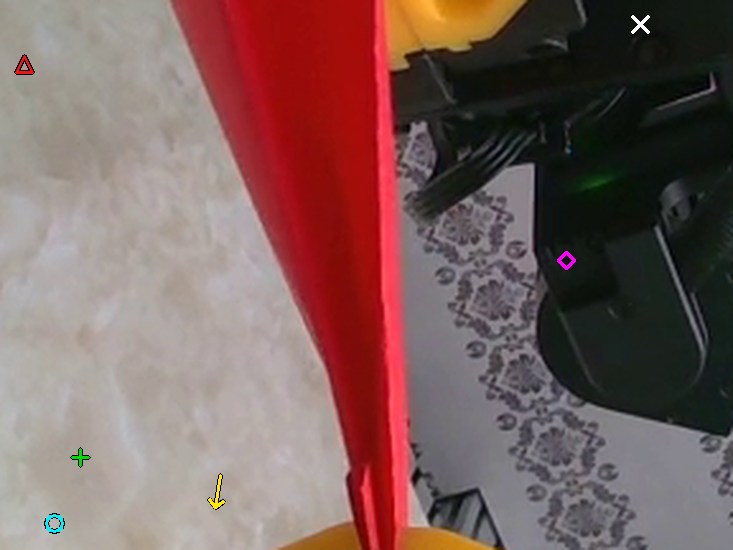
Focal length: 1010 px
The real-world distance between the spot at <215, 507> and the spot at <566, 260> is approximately 251 mm.
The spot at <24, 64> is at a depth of 423 mm.
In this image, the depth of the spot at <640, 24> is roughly 167 mm.
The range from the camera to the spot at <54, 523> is 356 mm.
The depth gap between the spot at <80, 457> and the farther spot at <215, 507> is 70 mm.
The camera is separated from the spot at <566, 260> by 253 mm.
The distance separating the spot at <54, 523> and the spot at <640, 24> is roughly 276 mm.
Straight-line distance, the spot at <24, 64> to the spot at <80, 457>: 167 mm.
